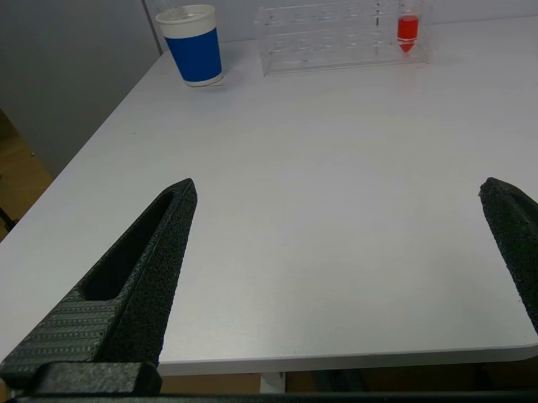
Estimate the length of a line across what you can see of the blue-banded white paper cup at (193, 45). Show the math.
Real size ≈ 6.6 cm
Endpoints: (169, 48), (218, 42)
Apparent size = √((218 - 169)² + (48 - 42)²) = 49 px
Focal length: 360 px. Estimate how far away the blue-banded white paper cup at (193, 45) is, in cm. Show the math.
Distance from the camera = focal length · real size / apparent size = 360 · 6.6 / 49 = 48.5 cm
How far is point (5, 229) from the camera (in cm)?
166.5
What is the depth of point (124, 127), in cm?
45.5
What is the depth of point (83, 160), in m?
0.40
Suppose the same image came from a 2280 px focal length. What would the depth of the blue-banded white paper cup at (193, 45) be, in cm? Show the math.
Distance from the camera = focal length · real size / apparent size = 2280 · 6.6 / 49 = 307.1 cm
